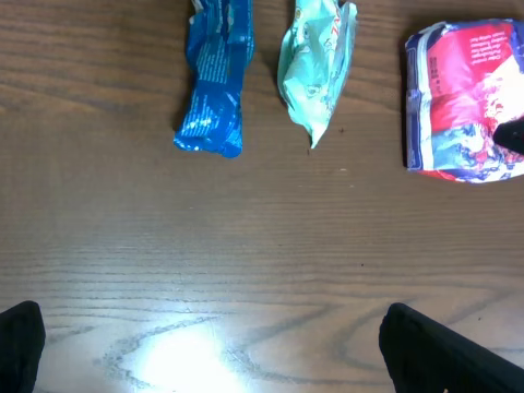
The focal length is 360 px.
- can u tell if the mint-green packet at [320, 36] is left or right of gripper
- Right.
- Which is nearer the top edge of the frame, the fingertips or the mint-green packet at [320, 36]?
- The mint-green packet at [320, 36].
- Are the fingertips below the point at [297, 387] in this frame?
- No.
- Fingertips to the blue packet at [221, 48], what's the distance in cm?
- 23.6cm.
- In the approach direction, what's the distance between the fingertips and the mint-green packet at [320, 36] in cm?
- 23.9cm.
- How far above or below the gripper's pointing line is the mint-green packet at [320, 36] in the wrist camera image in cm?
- 6.3cm up.
